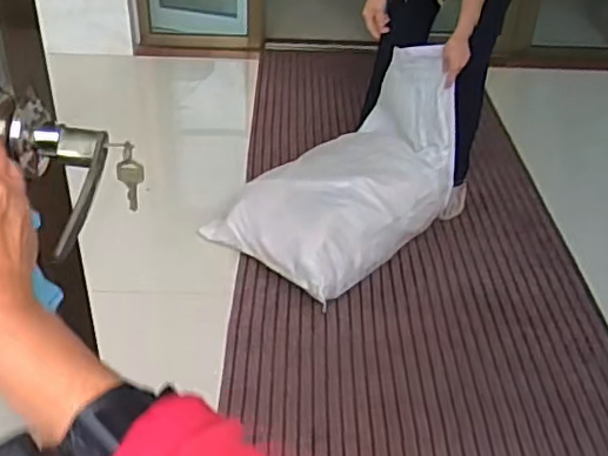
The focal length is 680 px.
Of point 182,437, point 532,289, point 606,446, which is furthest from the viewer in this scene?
point 532,289

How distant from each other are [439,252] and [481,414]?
590 mm

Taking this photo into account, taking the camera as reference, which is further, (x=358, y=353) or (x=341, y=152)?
(x=341, y=152)

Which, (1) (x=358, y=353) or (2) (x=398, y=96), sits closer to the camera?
(1) (x=358, y=353)

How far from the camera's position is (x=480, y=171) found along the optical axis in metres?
2.237

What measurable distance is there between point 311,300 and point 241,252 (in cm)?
31.8

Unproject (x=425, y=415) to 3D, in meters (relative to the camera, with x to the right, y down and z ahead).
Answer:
(0.284, 0.440, 1.609)

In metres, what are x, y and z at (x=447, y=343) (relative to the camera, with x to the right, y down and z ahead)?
(0.376, 0.304, 1.801)

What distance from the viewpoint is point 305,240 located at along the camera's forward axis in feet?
5.837

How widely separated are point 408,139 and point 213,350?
87.3 cm

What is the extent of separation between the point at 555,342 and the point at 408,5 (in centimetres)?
105.3

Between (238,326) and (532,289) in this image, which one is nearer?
(238,326)

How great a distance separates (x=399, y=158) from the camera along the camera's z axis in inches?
75.14

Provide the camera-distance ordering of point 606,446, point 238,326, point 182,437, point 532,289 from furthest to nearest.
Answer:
point 532,289
point 238,326
point 606,446
point 182,437

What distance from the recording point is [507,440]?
61.62 inches

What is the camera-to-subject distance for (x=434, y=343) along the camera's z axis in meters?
1.801

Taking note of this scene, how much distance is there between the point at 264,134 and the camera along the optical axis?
2.669 metres

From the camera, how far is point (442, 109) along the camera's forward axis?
1957mm

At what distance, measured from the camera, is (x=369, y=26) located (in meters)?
2.027

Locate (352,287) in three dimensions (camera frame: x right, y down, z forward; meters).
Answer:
(0.133, 0.165, 1.894)

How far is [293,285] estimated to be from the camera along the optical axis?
6.206ft

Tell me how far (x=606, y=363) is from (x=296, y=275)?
0.816 m

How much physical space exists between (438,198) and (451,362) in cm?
51.5
